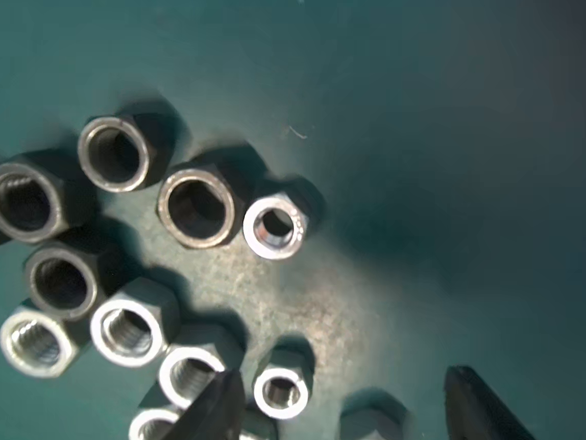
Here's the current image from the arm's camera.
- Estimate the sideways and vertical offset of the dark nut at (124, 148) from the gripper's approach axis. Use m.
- It's 0.070 m to the left and 0.056 m up.
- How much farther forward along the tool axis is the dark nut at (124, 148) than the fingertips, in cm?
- About 4.0 cm.
